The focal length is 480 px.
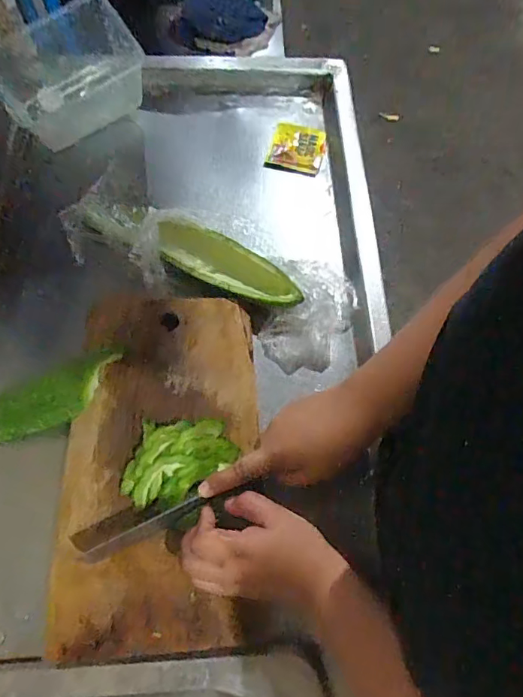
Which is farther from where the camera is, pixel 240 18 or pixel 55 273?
pixel 240 18

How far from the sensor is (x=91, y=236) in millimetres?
568

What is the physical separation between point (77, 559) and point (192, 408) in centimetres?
16.8

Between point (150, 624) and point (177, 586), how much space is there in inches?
1.40

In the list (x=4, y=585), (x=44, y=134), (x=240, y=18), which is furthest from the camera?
(x=240, y=18)

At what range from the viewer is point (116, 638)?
37.7cm

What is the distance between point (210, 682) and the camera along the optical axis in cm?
38.3

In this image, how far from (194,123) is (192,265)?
0.796 feet

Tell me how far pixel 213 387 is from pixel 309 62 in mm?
476

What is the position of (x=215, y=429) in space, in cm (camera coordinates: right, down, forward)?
(-4.3, 7.7, 44.6)

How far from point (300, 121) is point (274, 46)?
0.394 m

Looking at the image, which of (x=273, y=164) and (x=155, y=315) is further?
(x=273, y=164)

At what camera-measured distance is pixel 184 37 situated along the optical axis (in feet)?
3.141

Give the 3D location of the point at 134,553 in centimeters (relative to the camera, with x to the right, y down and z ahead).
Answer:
(-11.1, 18.0, 40.7)

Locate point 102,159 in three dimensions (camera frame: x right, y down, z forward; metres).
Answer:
(-0.204, -0.241, 0.638)

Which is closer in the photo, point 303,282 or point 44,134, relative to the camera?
point 303,282

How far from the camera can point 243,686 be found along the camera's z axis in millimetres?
380

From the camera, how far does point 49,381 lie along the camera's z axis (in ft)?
1.585

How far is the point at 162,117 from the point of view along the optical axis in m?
0.662

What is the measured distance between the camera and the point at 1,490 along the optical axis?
0.553 m

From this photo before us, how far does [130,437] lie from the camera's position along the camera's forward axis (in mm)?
458

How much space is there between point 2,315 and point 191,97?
1.243 feet

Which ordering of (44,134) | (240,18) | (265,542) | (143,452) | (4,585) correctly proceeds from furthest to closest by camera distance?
(240,18)
(44,134)
(4,585)
(143,452)
(265,542)
